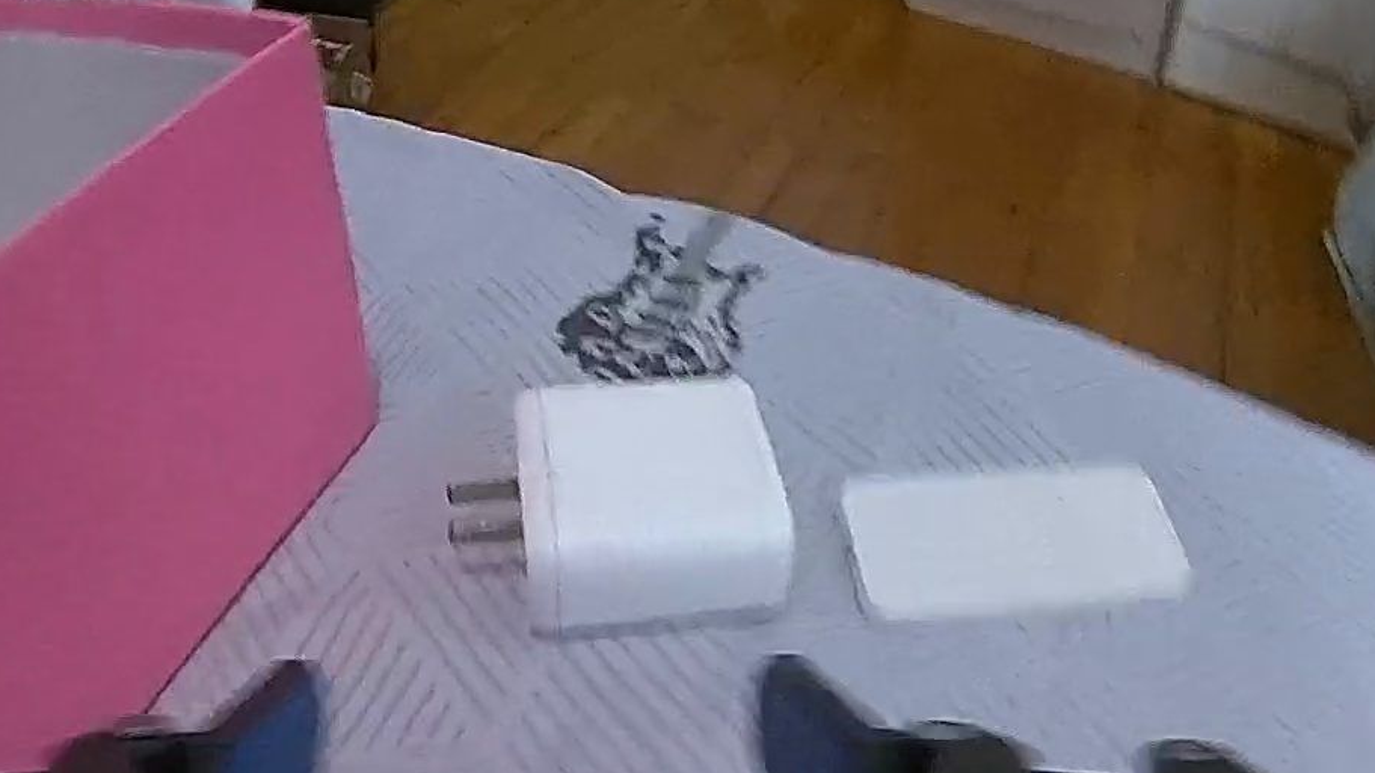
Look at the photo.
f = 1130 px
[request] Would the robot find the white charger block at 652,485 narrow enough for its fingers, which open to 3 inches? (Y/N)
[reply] Y
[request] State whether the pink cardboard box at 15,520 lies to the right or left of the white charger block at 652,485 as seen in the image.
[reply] left
